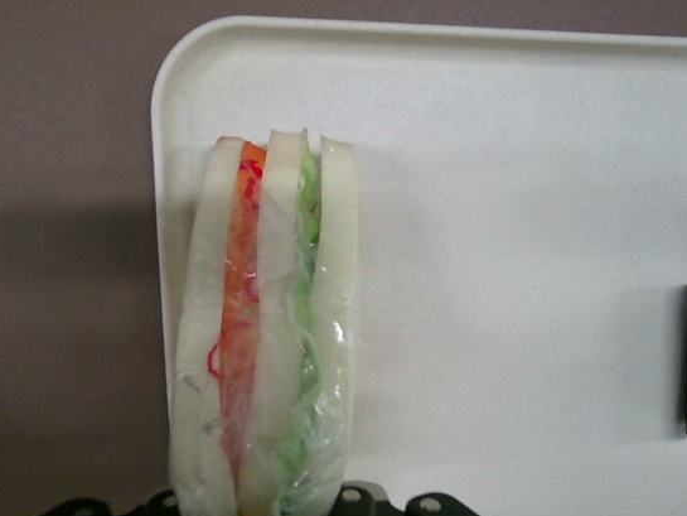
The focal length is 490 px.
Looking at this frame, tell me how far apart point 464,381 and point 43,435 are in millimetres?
186

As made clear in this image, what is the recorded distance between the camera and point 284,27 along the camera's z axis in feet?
0.59

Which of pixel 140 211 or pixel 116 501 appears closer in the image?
pixel 140 211

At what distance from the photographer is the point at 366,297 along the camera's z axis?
0.21 meters

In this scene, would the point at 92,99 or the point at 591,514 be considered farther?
the point at 591,514

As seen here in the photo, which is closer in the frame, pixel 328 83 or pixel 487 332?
pixel 328 83

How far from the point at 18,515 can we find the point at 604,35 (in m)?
0.32

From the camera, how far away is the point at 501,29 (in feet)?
0.61

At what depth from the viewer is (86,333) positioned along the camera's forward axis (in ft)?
0.67

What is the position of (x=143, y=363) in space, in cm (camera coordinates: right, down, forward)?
(-8.6, 4.5, 20.7)

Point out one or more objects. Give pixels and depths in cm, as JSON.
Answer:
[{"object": "sandwich", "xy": [265, 376], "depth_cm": 10.4}, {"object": "cream tray", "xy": [501, 212], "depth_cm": 20.4}]

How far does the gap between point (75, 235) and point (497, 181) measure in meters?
0.17

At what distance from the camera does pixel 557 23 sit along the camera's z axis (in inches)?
7.61

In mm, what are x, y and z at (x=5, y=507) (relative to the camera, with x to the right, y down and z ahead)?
(-151, 112, 214)

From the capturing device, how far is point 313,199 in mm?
124

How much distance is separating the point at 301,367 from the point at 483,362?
0.13 m

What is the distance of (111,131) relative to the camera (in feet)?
0.62

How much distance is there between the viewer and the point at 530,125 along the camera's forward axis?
198 millimetres
